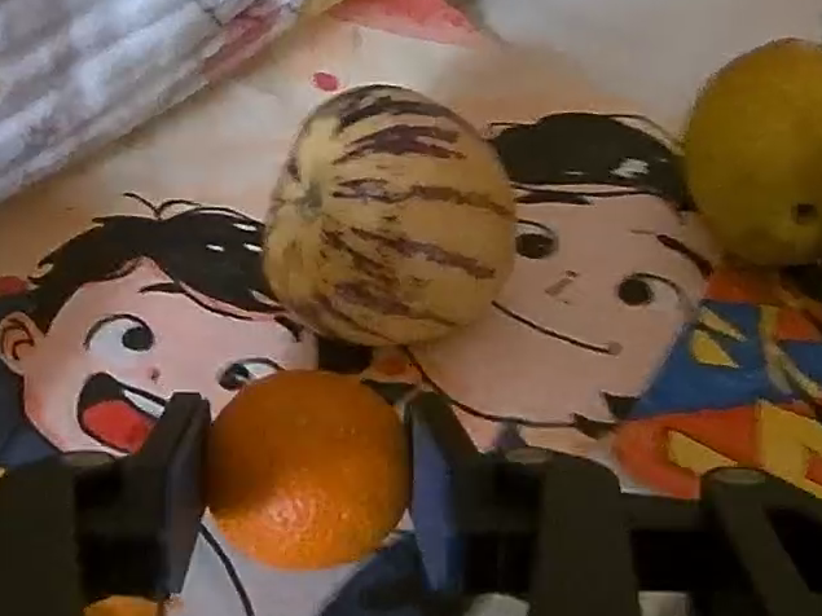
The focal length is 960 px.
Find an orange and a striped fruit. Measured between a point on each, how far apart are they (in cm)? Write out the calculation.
Orange: at (308, 475), depth ≈ 13.4 cm
Striped fruit: at (387, 229), depth ≈ 17.7 cm
Difference in the image plane ≈ 3.7 cm
Depth difference = 17.7 - 13.4 = 4.3 cm
Total distance = √(difference in the image plane² + depth difference²) = √(3.7² + 4.3²) = 5.7 cm
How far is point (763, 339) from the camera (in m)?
0.205
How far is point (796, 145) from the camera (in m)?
0.197
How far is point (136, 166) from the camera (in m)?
0.234
